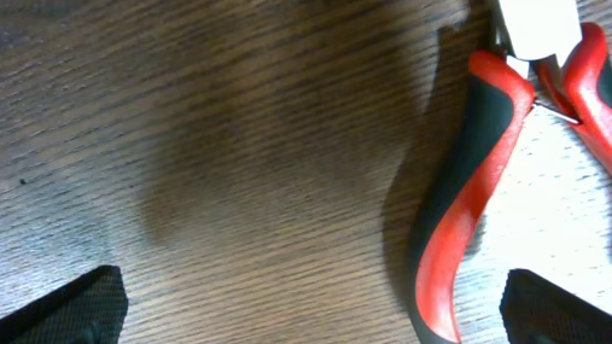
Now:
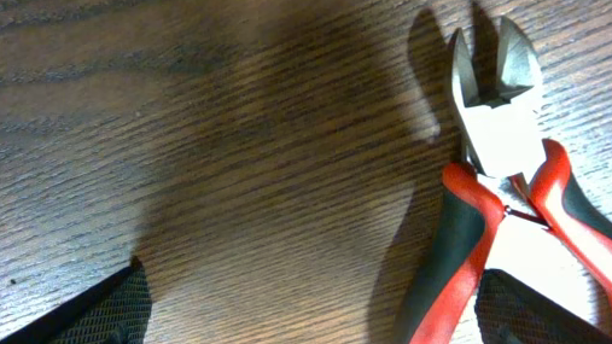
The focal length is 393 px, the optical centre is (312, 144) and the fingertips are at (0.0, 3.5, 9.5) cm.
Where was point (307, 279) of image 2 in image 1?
[322, 183]
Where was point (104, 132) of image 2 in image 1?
[112, 13]
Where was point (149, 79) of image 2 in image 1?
out of view
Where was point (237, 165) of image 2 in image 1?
[253, 53]
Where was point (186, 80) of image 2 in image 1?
out of view
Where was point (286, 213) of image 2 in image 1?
[301, 108]
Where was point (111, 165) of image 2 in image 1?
[119, 53]
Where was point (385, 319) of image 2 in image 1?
[399, 229]
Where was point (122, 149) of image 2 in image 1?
[131, 34]
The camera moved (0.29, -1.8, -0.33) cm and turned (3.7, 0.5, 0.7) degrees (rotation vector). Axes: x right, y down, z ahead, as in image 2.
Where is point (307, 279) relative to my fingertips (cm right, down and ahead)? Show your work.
Match in image 1: (322, 183)
Lens distortion: small
Corrected for the turn = (322, 183) rotated by (-3.7, -0.5, -0.7) degrees = (319, 209)
Parallax in y = 209 - 279 = -70 px
Pixels from centre = 209 - 144 = 65 px
Depth = (focal length * move down - pixels from centre * move ahead) / parallax = (393 * (-1.8) - 65 * (-0.33)) / (-70) = (-707.4 - (-21.45)) / (-70) = -685.95 / (-70) = 9.8 cm
Right of the camera = (x - centre x) * depth / focal length = (307 - 312) * 9.8 / 393 = -0.1 cm
Down from the camera = (y - centre y) * depth / focal length = (279 - 144) * 9.8 / 393 = 3.4 cm
Offset = (right, down, depth) - fingertips = (-0.1, 3.4, 9.8) - (0.0, 3.5, 9.5) = (-0.1, -0.1, 0.3) cm
If I closed now, would that point be between the fingertips? yes
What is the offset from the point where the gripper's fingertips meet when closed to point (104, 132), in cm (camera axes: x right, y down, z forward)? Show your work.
Match in image 1: (112, 13)
Lens distortion: small
Corrected for the turn = (112, 13) rotated by (-3.7, -0.5, -0.7) degrees = (110, 43)
Parallax in y = 43 - 132 = -89 px
Pixels from centre = 43 - 144 = -101 px
Depth = (focal length * move down - pixels from centre * move ahead) / parallax = (393 * (-1.8) - (-101) * (-0.33)) / (-89) = (-707.4 - 33.33) / (-89) = -740.73 / (-89) = 8.3 cm
Right of the camera = (x - centre x) * depth / focal length = (104 - 312) * 8.3 / 393 = -4.4 cm
Down from the camera = (y - centre y) * depth / focal length = (132 - 144) * 8.3 / 393 = -0.3 cm
Offset = (right, down, depth) - fingertips = (-4.4, -0.3, 8.3) - (0.0, 3.5, 9.5) = (-4.4, -3.8, -1.2) cm
If I closed now, would that point be between the fingertips? no
